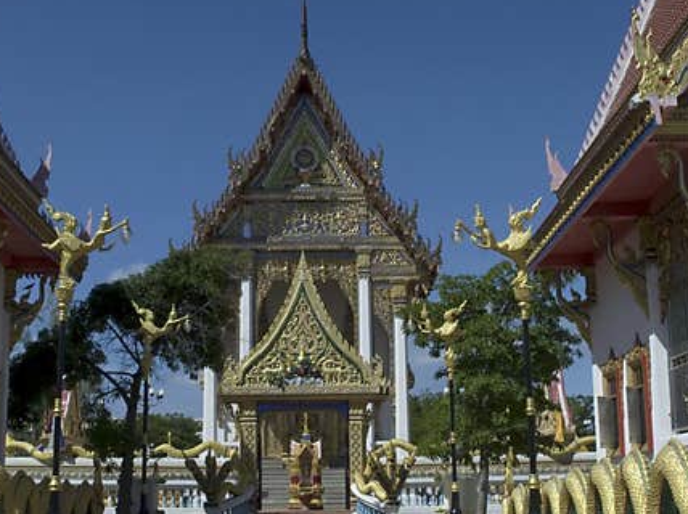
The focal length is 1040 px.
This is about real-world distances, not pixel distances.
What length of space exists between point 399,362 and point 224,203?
7165mm

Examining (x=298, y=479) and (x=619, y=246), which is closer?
(x=619, y=246)

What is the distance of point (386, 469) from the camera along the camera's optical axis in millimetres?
23777

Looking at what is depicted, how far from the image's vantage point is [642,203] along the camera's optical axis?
12.9 m

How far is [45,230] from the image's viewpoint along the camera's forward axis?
14.3 metres

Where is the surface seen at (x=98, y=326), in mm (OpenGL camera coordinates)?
(-4567, -1306, -19231)

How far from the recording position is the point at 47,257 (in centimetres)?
1548

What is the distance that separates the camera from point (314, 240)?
3151 cm

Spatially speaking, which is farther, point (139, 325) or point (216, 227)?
point (216, 227)

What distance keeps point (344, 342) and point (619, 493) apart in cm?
1563

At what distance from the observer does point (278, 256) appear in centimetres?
3139

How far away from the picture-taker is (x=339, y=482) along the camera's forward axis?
95.3ft

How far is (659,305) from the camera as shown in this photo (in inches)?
500

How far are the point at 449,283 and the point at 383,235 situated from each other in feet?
32.6

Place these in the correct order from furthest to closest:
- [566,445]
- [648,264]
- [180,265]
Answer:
[180,265], [566,445], [648,264]

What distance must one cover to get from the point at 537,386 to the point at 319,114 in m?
13.5

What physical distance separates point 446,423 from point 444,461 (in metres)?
1.44

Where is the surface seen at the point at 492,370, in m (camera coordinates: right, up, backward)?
(2.93, -2.24, -20.50)

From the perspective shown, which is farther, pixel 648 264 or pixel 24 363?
pixel 24 363

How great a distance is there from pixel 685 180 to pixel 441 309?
37.0 feet

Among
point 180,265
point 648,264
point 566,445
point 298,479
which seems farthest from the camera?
point 298,479

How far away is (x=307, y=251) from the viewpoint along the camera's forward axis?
31.4m

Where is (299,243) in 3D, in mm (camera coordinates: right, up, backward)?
(-1344, 401, -31453)
